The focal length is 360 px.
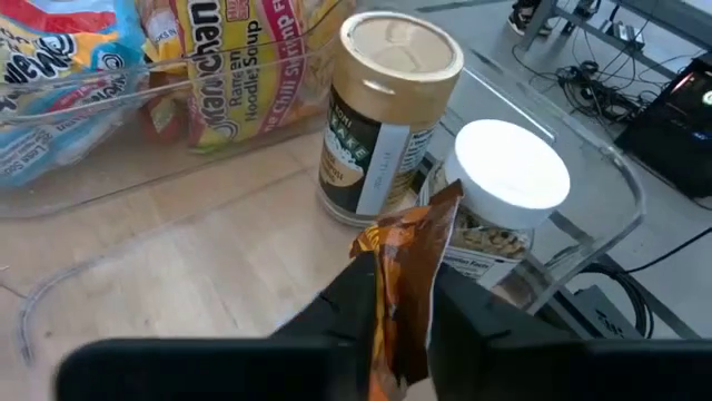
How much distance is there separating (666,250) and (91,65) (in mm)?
1910

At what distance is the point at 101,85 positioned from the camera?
0.627ft

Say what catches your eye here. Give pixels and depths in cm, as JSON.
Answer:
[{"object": "orange taco mix packet", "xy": [403, 292], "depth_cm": 8.9}, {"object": "white-lidded jar", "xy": [502, 201], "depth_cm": 11.9}]

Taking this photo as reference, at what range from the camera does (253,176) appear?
25.0 cm

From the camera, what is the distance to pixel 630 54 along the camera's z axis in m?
2.005

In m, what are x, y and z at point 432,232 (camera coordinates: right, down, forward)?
(0.019, 0.008, 0.093)

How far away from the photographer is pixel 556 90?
205.8cm

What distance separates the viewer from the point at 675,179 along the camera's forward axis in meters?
1.709

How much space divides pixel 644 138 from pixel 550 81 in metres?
0.594

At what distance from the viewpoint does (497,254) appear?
138 millimetres

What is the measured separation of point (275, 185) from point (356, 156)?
8.5 centimetres

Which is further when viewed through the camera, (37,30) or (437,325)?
(37,30)

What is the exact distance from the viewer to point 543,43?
2.425 metres

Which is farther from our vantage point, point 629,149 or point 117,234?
point 629,149

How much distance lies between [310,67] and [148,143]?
0.399 feet

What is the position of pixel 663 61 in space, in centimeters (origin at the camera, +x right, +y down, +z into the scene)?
(171.6, -78.7, 199.9)

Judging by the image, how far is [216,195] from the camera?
0.772 ft

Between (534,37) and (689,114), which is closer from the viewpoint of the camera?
(689,114)
